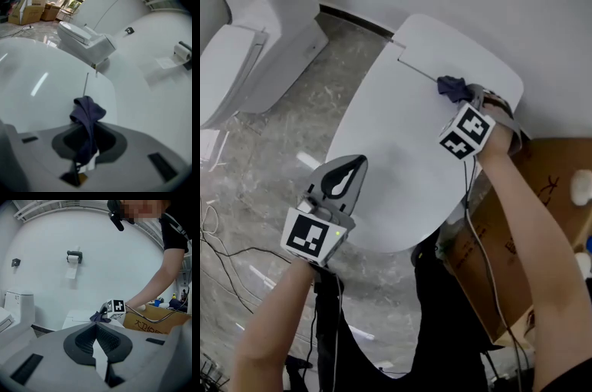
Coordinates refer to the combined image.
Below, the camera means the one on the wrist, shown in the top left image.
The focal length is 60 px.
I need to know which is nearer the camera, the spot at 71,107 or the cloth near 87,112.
The cloth near 87,112
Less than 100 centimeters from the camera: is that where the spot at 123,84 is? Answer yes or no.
Yes
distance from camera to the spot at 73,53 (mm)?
587 millimeters
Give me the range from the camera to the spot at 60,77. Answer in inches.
5.3 inches
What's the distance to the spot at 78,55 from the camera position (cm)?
61.1 centimeters
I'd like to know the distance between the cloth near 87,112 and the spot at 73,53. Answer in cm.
79.5 centimeters
